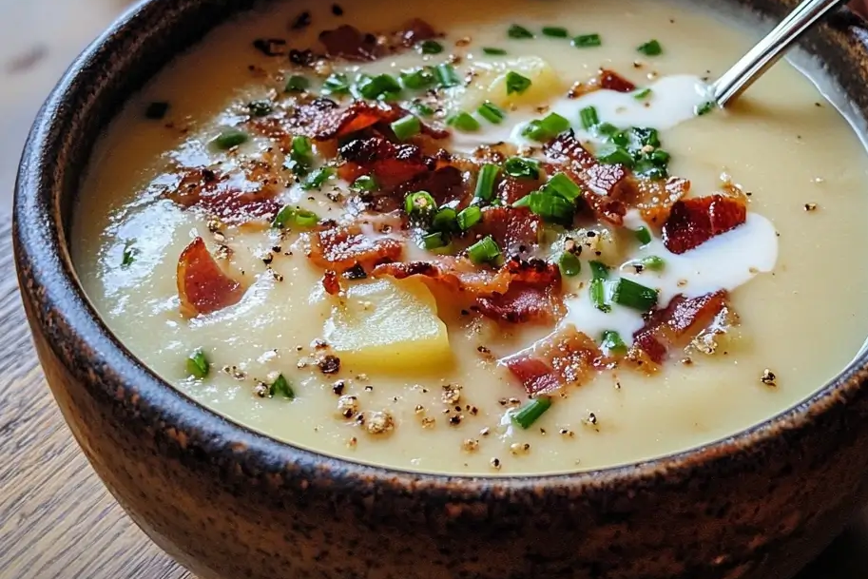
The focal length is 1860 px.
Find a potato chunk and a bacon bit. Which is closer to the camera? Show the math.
Potato chunk: at (388, 326), depth ≈ 25.5 cm
Bacon bit: at (225, 196), depth ≈ 28.1 cm
Comparison: 25.5 < 28.1
Closer to the camera: potato chunk
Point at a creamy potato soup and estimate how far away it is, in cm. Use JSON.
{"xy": [488, 224], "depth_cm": 27.3}
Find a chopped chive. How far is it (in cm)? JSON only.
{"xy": [549, 207], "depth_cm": 27.4}
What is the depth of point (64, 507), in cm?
27.1
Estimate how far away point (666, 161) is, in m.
0.289
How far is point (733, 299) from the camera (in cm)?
26.3
